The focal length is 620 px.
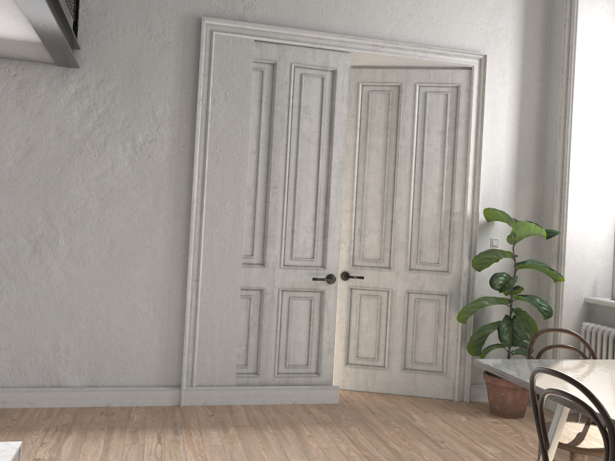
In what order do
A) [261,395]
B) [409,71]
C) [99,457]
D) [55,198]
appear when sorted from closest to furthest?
[99,457] → [55,198] → [261,395] → [409,71]

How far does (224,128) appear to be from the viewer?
4757mm

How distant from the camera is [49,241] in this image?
447cm

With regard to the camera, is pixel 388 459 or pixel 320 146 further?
pixel 320 146

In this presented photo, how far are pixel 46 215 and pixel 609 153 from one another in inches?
175

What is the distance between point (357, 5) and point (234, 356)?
2946 mm

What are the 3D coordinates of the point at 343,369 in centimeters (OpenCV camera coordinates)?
(32, 121, 541)

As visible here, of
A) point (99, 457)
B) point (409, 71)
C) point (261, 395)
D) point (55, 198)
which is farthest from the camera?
point (409, 71)

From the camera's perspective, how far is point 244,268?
15.8 feet

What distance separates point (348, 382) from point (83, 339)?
7.31ft

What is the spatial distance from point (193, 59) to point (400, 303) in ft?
8.57

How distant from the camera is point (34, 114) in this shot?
444cm

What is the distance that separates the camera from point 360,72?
17.7ft

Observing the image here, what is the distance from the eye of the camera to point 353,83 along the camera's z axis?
5.42 meters

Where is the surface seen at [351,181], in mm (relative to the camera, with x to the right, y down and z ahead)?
(385, -428, 5411)

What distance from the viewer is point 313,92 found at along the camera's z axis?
16.3 feet

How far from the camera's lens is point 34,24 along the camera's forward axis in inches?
138

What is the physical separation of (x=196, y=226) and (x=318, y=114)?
4.35 feet

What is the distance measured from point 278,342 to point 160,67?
2.29m

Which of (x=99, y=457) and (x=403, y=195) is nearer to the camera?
(x=99, y=457)

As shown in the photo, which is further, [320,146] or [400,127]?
[400,127]

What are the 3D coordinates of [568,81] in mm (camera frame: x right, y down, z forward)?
(2153, -1227, 5120)

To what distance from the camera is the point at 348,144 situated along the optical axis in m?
5.42
